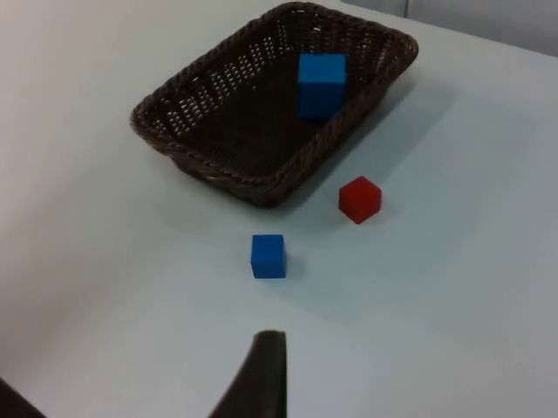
If fog creeps into the image from the bottom edge, which of the small blue block located at [268, 256] or the large blue block located at [322, 84] is swallowed first?

the small blue block

Picture a shutter sliding up over the image from the bottom. Which gets covered first: the red block located at [359, 198] or the large blue block located at [322, 84]?

the red block

If the red block located at [359, 198] is pushed straight away from the small blue block located at [268, 256], which way does the red block located at [359, 198] slide in the image, right or left?

right

Suppose the red block located at [359, 198] gets towed away from the small blue block located at [268, 256]. Which side of the red block located at [359, 198] is at the front, right or left?

right

